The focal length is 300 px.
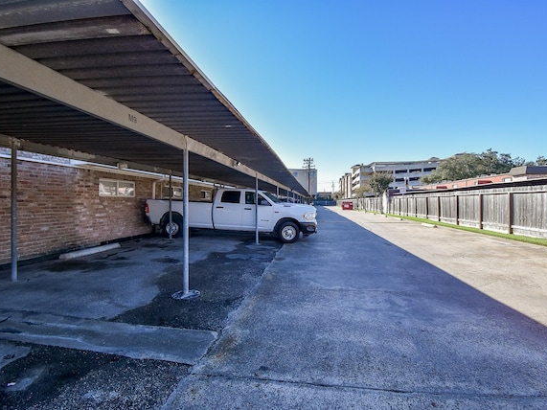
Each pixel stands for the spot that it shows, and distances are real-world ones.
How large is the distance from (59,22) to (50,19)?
7cm

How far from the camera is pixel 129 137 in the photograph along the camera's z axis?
18.3ft

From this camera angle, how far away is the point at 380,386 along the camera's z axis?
104 inches

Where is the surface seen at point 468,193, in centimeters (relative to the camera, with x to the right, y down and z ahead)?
(1106, -62, 1671)

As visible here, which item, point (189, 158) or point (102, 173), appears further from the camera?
point (102, 173)

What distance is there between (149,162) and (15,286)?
457 centimetres

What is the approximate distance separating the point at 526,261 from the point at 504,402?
700cm

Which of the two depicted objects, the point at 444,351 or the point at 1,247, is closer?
the point at 444,351

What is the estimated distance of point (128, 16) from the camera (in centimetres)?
237

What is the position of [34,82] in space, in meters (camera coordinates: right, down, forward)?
(-2.42, -1.24, 3.13)

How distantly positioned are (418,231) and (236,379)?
1501cm

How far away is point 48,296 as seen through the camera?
199 inches

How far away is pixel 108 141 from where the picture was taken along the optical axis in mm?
6094

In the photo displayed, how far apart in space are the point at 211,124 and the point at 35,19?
2.81m

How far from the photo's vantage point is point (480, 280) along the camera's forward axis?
6065mm

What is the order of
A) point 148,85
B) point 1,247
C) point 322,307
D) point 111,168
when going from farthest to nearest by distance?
1. point 111,168
2. point 1,247
3. point 322,307
4. point 148,85

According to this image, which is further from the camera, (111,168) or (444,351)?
(111,168)

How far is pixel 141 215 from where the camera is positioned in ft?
39.3

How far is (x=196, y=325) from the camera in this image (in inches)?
155

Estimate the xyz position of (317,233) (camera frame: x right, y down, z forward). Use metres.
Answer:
(2.16, 1.38, 14.60)

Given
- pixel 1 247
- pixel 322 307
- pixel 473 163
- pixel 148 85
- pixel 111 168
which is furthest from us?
pixel 473 163

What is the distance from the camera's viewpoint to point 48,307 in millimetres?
4579

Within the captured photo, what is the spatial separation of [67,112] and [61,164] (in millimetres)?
5088
